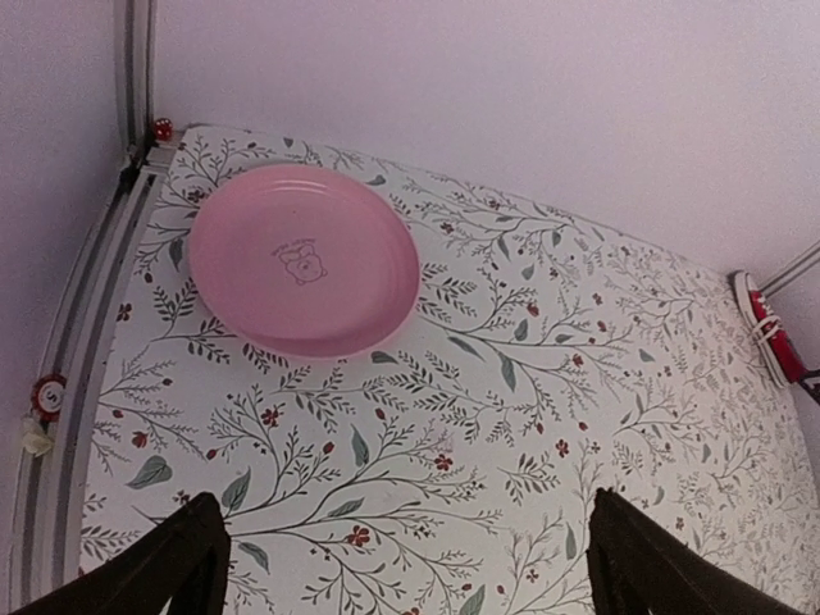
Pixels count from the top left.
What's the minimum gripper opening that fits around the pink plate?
Approximately 20 centimetres.
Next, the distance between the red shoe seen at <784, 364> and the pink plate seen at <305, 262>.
Approximately 86 centimetres.
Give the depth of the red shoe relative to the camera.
Approximately 61 centimetres.
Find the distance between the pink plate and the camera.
Approximately 37 centimetres.
